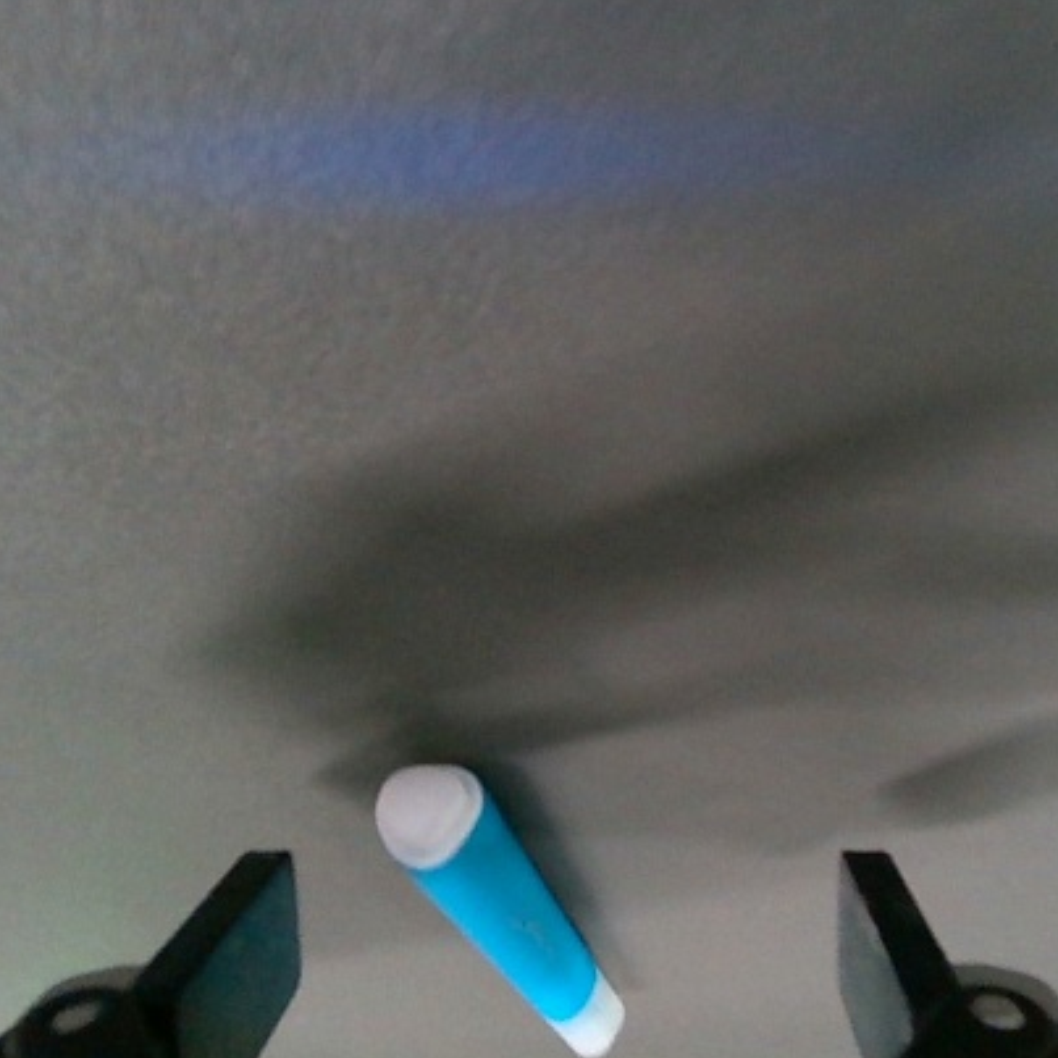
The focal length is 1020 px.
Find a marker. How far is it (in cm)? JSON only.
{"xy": [444, 833], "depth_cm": 12.9}
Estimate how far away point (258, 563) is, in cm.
10.3
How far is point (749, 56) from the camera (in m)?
0.062
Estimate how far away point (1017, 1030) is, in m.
0.103
